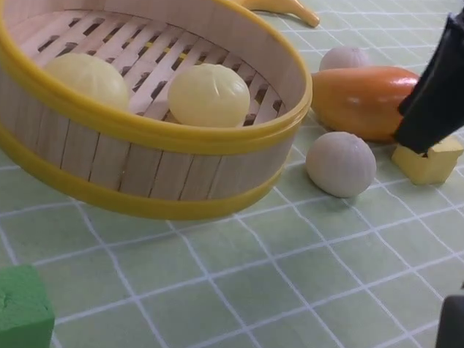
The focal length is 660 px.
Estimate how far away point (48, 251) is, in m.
0.356
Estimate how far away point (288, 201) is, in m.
0.459
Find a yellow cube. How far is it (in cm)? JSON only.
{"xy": [426, 168], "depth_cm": 52.3}
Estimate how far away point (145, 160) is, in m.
0.377
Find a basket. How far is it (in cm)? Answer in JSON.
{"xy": [153, 168], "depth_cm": 38.1}
